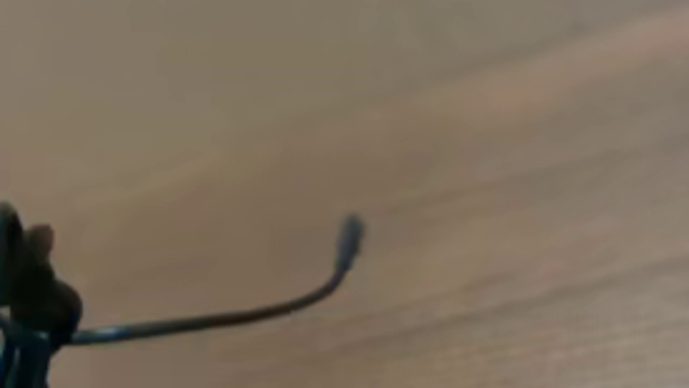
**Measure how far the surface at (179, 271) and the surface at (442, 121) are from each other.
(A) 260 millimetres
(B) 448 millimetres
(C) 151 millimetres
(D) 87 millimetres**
A

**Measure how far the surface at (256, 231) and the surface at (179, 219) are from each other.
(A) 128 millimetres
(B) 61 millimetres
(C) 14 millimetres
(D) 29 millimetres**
A

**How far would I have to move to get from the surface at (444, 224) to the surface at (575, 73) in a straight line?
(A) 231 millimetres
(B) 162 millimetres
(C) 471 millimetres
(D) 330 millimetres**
B

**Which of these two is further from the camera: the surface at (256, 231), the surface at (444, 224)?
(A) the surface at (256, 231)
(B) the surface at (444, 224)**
A

